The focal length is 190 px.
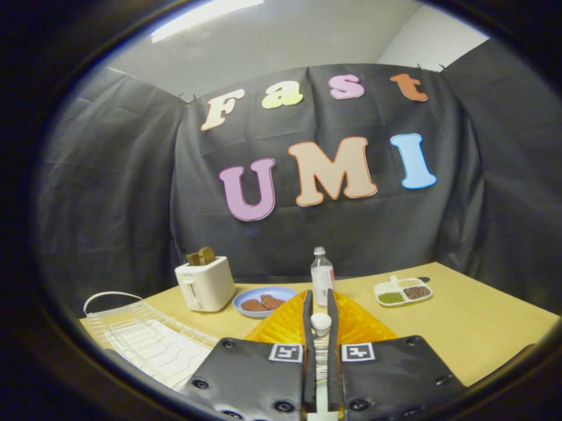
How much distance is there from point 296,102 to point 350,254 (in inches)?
36.81

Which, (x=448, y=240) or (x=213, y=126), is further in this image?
(x=213, y=126)

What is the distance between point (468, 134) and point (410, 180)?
47.4 cm

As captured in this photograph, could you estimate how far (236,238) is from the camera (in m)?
0.97

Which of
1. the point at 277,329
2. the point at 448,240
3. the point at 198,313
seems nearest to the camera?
the point at 277,329

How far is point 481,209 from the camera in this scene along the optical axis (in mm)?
482

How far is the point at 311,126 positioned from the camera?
844 mm

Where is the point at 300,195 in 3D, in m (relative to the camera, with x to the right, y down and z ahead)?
(0.086, -0.080, 0.851)

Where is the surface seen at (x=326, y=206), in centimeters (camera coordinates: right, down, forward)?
(19.7, -2.0, 81.2)

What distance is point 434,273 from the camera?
45.4 cm

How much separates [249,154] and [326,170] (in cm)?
41.3

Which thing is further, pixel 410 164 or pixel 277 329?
pixel 410 164

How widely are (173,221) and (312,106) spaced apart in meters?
1.09

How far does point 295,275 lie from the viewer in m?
0.88

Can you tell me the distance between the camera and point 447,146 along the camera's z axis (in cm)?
57.6

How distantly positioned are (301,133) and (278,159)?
0.611 feet

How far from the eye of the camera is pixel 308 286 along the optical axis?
2.098ft

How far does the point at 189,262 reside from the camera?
57.5 cm

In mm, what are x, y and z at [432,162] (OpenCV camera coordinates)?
(646, -257, 621)

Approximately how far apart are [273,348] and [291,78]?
1.31 m

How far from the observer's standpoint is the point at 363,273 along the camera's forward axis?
0.74m

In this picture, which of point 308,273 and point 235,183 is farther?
point 235,183

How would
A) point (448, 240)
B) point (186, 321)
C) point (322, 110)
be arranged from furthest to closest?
point (322, 110), point (448, 240), point (186, 321)
